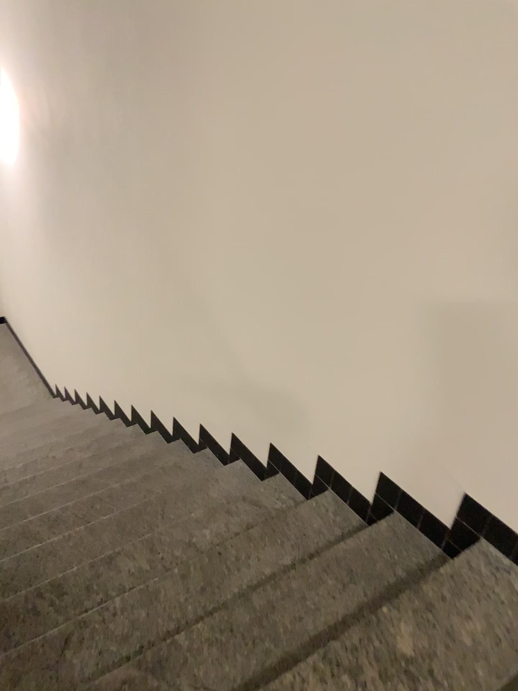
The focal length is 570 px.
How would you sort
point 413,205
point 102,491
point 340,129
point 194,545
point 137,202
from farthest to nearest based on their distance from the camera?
point 137,202 → point 102,491 → point 194,545 → point 340,129 → point 413,205

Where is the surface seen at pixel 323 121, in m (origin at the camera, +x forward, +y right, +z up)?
(1.88, 0.22, 0.71)

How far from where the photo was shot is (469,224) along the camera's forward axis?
5.01 ft

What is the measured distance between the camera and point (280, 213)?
2.18m

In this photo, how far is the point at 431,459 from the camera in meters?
1.83

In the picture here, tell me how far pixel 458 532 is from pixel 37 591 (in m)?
1.45

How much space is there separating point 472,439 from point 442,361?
244mm

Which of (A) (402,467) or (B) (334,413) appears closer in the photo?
(A) (402,467)

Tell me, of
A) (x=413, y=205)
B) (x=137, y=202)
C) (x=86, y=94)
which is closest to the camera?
(x=413, y=205)

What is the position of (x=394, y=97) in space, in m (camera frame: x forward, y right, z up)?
(1.63, 0.39, 0.69)

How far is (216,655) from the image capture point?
1.50m

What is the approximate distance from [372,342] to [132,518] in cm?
130

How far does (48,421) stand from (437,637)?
12.6 feet

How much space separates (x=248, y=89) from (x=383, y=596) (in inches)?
70.6

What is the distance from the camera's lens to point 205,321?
2852mm

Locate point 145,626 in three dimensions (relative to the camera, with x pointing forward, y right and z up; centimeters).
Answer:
(168, -33, -85)

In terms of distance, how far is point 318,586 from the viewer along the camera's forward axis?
1.71 m

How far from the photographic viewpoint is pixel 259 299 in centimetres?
244

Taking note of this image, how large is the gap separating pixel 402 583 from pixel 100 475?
1.90m

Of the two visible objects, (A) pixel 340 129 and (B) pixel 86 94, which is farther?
(B) pixel 86 94

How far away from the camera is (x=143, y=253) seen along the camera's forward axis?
3.26 metres

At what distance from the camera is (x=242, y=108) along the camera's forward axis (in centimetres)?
222

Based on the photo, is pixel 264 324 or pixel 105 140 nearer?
pixel 264 324
